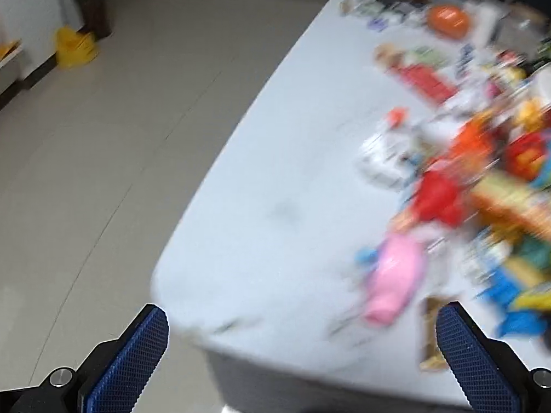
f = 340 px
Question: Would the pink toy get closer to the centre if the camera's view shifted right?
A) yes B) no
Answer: A) yes

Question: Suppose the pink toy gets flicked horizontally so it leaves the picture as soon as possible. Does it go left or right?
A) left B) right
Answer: B) right

